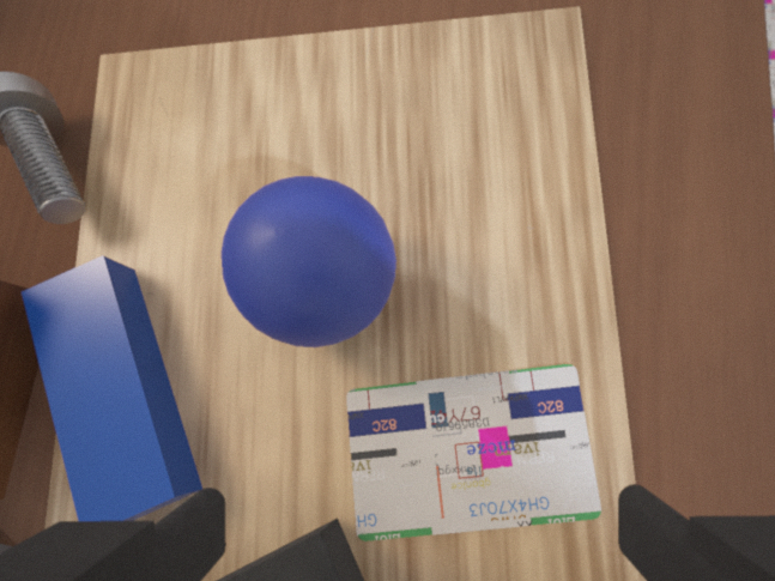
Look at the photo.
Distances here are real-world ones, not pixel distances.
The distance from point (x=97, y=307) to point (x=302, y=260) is 10 cm.
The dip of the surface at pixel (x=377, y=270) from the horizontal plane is 66°.
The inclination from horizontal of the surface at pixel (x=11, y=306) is 90°.
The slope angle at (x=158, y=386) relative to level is 90°.
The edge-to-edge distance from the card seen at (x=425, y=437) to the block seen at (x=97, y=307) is 6 cm.
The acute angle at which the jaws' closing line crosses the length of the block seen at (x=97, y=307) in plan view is 67°.
